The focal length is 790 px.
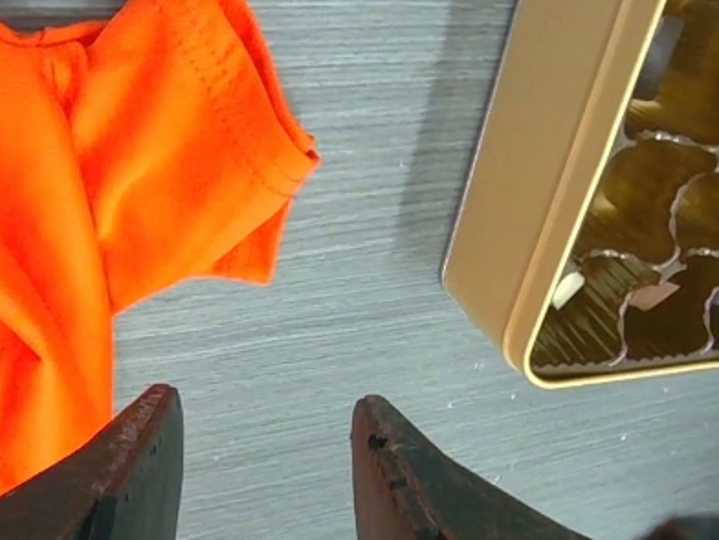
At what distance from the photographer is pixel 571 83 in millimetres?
248

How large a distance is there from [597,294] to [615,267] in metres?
0.02

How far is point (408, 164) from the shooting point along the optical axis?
282 millimetres

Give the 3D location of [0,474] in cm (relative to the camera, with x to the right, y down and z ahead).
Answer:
(-10.6, 6.1, 22.3)

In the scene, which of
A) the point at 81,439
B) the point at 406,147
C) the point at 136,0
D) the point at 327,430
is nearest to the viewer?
the point at 136,0

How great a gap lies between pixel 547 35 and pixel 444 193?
0.215 ft

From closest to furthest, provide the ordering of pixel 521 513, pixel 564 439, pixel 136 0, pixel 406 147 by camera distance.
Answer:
pixel 521 513 < pixel 136 0 < pixel 406 147 < pixel 564 439

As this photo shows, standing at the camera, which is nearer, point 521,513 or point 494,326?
point 521,513

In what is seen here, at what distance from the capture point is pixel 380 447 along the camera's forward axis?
0.355 ft

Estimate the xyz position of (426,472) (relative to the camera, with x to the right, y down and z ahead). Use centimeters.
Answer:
(0.8, 2.5, 9.9)

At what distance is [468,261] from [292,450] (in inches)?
4.35

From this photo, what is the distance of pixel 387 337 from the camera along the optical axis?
1.055 ft

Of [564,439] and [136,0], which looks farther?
[564,439]

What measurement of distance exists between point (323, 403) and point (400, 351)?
3.8cm

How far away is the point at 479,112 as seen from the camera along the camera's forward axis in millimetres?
283

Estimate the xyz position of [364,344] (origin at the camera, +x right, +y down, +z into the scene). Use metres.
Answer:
(0.001, 0.030, 0.319)

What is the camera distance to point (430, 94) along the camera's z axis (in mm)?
271

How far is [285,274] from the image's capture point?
0.28 metres

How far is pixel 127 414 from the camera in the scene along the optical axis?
0.406 feet

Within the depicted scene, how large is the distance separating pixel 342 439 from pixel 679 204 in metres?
0.16

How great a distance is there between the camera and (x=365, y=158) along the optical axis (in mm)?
273

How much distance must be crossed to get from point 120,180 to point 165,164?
1.4 centimetres

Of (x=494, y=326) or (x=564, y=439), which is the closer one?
(x=494, y=326)
